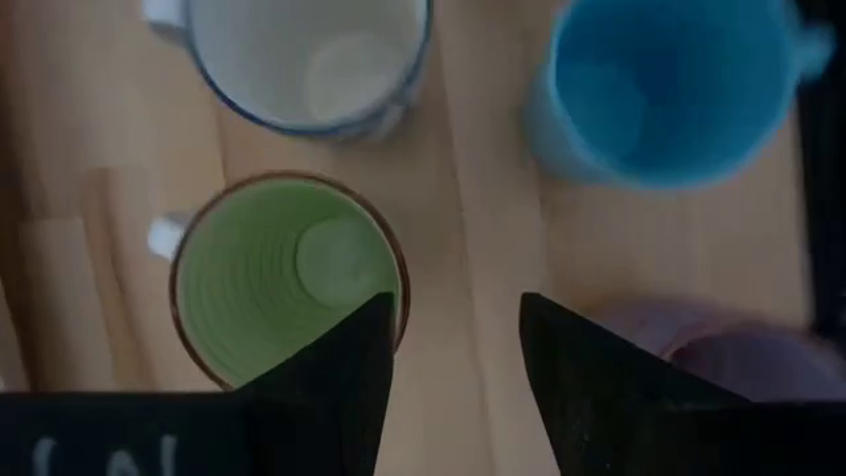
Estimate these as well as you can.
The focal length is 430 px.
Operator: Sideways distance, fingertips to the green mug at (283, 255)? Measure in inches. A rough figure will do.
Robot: 3 in left.
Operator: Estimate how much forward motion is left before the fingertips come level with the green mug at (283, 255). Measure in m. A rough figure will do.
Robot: 0.12 m.
